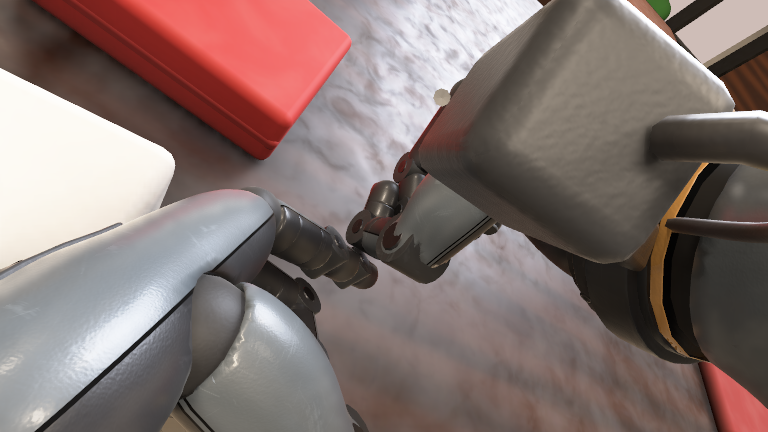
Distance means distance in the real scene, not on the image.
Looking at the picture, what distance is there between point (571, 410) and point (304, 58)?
429 millimetres

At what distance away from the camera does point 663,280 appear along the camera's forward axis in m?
0.095

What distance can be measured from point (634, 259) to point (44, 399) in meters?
0.098

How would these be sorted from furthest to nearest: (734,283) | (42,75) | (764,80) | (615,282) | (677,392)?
(764,80), (677,392), (42,75), (615,282), (734,283)

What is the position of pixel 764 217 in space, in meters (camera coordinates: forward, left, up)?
(0.072, -0.067, 0.000)

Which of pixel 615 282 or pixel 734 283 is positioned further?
pixel 615 282

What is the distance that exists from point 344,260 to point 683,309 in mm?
116

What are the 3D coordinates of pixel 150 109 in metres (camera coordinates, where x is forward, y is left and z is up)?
(0.298, 0.169, 0.077)

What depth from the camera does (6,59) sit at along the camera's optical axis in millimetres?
256

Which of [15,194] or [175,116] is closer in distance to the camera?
[15,194]

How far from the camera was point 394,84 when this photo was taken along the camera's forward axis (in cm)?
48.7

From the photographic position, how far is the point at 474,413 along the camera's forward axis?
1.156ft

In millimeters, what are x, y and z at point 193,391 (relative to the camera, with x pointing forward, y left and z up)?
(79, 37, -34)

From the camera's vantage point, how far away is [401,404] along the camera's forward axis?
1.035 feet

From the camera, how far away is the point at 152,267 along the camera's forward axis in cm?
7.3

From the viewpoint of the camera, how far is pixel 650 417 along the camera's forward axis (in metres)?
0.507

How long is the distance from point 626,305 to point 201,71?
281 millimetres

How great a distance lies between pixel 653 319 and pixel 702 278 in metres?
0.019

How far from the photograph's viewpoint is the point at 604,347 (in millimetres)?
512

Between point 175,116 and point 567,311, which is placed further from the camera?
point 567,311

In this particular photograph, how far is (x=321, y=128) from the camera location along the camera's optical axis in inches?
15.28

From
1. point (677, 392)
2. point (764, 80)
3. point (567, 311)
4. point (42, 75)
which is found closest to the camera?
point (42, 75)

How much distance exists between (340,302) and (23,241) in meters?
0.218
